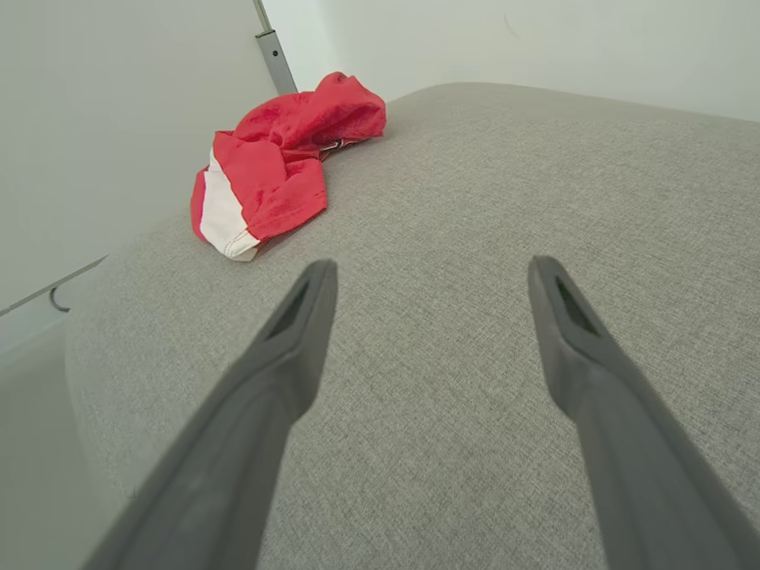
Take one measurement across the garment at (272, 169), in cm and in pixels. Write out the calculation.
Real size ≈ 20.0 cm
Endpoints: (192, 223), (378, 98)
Size in the image = √((378 − 192)² + (223 − 98)²) = 224 px
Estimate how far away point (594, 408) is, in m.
0.076
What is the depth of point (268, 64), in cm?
101.8
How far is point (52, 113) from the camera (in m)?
0.828
